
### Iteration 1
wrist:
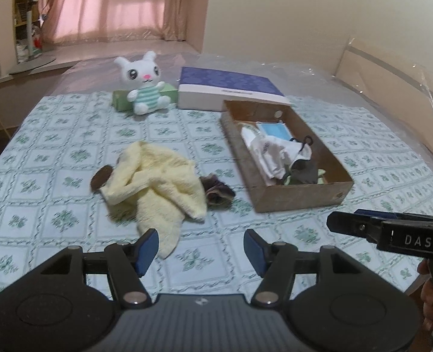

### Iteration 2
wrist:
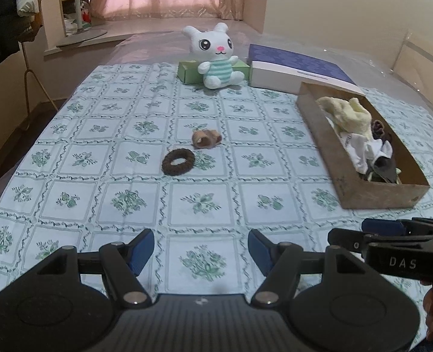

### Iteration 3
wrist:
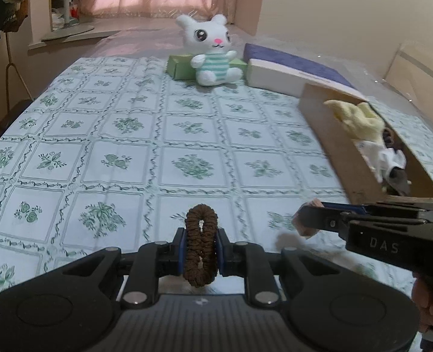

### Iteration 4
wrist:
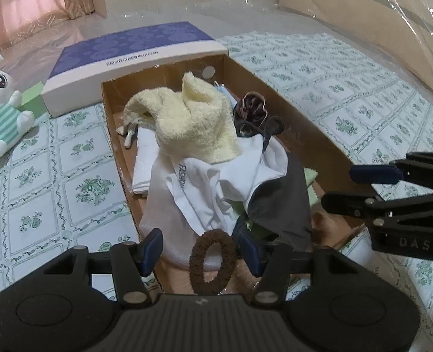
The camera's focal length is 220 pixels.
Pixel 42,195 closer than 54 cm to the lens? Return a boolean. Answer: true
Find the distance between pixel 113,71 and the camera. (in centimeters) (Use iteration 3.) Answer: 48.1 cm
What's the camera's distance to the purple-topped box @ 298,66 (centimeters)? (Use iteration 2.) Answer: 59.4 cm
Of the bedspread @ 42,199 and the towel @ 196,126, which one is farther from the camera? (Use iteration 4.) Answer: the bedspread
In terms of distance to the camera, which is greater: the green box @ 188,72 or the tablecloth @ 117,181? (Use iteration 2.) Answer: the green box
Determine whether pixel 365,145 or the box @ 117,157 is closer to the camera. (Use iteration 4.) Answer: the box @ 117,157
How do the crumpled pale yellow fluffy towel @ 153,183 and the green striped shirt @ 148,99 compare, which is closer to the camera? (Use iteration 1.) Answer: the crumpled pale yellow fluffy towel
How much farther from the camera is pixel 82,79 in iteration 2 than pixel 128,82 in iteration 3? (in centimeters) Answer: 79.6 cm
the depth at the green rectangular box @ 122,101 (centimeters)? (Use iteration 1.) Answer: 57.0 cm
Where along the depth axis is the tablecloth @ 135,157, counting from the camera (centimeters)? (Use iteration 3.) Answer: 27.9 cm
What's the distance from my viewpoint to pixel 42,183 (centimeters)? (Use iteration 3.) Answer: 21.8 cm
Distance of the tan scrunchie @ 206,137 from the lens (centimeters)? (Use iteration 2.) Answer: 37.0 cm
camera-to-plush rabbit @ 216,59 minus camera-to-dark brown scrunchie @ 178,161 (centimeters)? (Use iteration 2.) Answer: 14.3 cm
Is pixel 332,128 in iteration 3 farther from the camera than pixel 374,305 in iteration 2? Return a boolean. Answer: true
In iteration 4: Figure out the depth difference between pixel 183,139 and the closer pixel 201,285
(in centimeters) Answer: 2.9 cm
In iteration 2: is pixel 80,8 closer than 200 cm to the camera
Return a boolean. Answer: true
